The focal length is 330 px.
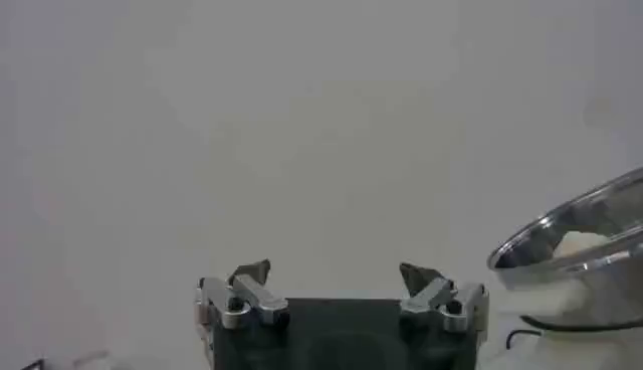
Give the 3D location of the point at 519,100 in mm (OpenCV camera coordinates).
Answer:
(490, -208, 803)

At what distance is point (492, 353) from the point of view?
0.656 m

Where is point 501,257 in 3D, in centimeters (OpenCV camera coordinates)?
(26.8, 10.6, 48.4)

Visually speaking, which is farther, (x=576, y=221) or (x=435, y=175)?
(x=435, y=175)

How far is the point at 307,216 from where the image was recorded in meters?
0.715

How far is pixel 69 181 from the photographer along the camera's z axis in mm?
709

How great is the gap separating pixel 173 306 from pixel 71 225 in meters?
0.279

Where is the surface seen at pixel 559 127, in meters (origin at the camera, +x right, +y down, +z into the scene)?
(0.577, -0.140, 0.791)

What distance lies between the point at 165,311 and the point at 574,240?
73.1cm

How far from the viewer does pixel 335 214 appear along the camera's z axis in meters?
0.718

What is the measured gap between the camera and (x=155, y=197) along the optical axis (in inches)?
27.97

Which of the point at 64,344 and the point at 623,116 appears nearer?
the point at 64,344

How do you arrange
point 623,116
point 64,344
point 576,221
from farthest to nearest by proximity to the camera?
point 623,116 → point 64,344 → point 576,221

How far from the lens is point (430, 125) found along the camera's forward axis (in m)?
0.772

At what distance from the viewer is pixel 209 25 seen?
0.752 meters

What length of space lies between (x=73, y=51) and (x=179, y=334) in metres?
0.659

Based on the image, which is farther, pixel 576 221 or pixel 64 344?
pixel 64 344

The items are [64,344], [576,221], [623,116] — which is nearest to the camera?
[576,221]

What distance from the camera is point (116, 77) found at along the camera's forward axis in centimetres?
73.0

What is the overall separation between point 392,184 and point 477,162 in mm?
211

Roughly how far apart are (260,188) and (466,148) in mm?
481

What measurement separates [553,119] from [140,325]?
3.429 ft

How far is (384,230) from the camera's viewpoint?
2.351 feet
